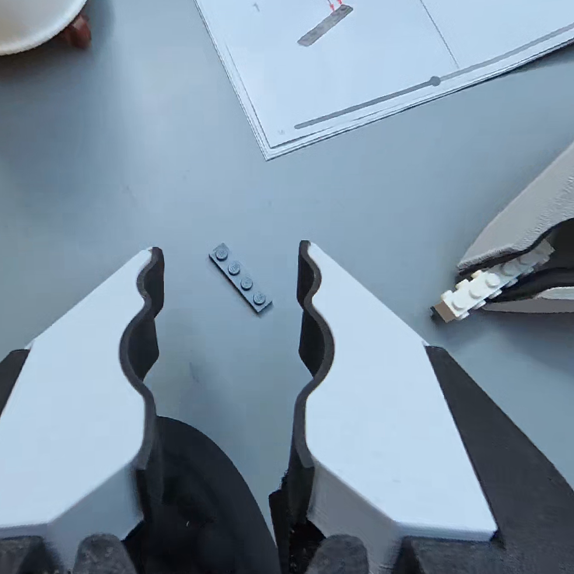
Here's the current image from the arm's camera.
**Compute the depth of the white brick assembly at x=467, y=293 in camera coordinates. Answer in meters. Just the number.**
0.186

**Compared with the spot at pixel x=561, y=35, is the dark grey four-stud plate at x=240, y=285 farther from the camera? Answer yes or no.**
no

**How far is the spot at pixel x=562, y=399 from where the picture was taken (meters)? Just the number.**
0.197

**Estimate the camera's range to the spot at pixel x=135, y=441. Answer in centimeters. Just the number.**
7.2

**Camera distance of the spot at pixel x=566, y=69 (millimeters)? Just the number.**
234

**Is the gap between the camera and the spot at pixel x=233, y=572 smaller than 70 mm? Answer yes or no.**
no

